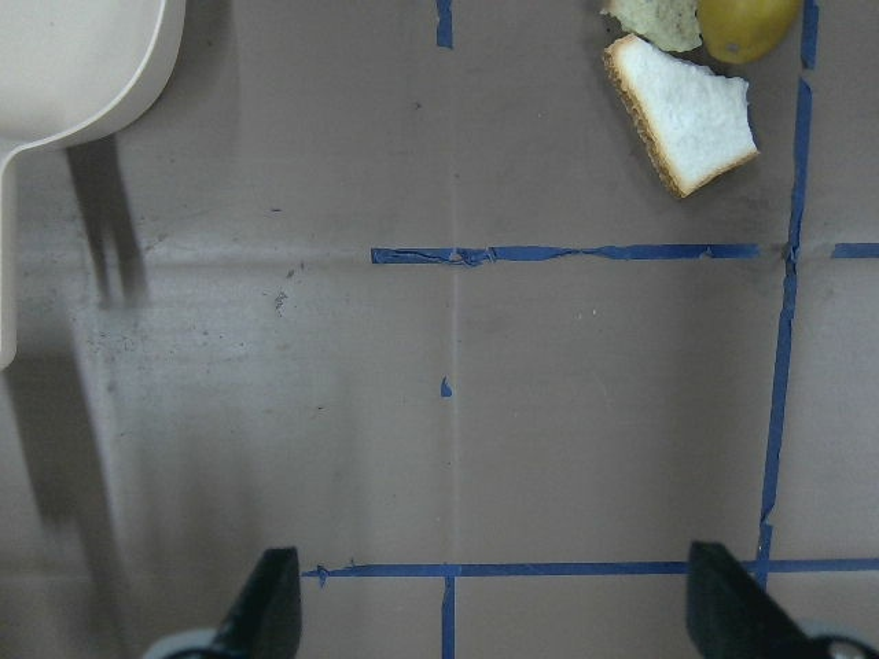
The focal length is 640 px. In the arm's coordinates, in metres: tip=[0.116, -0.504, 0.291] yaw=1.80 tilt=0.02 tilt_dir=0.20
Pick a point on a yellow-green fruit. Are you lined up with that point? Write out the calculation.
Yellow-green fruit: at (739, 28)
Going straight down, the gripper lands at: (460, 356)
Gap right in the picture ~ 0.163 m
Gap up in the picture ~ 0.199 m
Picture right, in the arm's axes = (cos(yaw), sin(yaw)) = (cos(1.80), sin(1.80)) = (-0.227, 0.974)
Picture up, in the arm's axes = (-sin(yaw), cos(yaw)) = (-0.974, -0.227)
Move = gap right * picture right + gap up * picture up = 0.163 * (-0.227, 0.974) + 0.199 * (-0.974, -0.227) = (-0.231, 0.114) m
Goal = tip + move = (0.116, -0.504) + (-0.231, 0.114) = (-0.115, -0.390) m
Length of the move = sqrt((-0.231)**2 + 0.114**2) = 0.258 m
Lined up (within 0.02 m)? 0.258 >= 0.02, so no
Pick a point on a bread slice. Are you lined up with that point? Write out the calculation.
Bread slice: at (688, 110)
Going straight down, the gripper lands at: (460, 356)
Gap right in the picture ~ 0.148 m
Gap up in the picture ~ 0.160 m
Picture right, in the arm's axes = (cos(yaw), sin(yaw)) = (cos(1.80), sin(1.80)) = (-0.227, 0.974)
Picture up, in the arm's axes = (-sin(yaw), cos(yaw)) = (-0.974, -0.227)
Move = gap right * picture right + gap up * picture up = 0.148 * (-0.227, 0.974) + 0.160 * (-0.974, -0.227) = (-0.189, 0.108) m
Goal = tip + move = (0.116, -0.504) + (-0.189, 0.108) = (-0.073, -0.396) m
Length of the move = sqrt((-0.189)**2 + 0.108**2) = 0.218 m
Lined up (within 0.02 m)? 0.218 >= 0.02, so no
